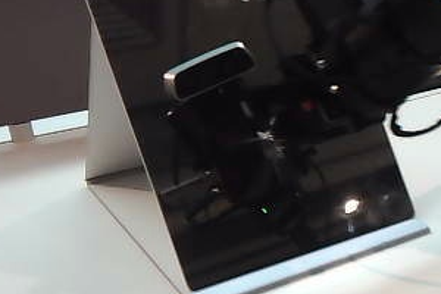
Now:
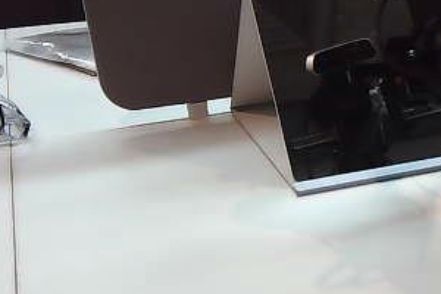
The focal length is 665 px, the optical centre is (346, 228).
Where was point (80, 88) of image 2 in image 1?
out of view
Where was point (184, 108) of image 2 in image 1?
[6, 130]
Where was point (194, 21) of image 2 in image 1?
[7, 37]
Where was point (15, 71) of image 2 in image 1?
out of view
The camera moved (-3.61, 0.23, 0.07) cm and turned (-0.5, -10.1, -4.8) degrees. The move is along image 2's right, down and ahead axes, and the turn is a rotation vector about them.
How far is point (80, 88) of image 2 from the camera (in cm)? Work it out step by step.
Match in image 1: out of view, so can't triangulate
Depth by eye ≈ 88.1 cm
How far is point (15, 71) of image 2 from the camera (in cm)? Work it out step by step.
Match in image 1: out of view, so can't triangulate
Depth by eye ≈ 96.9 cm
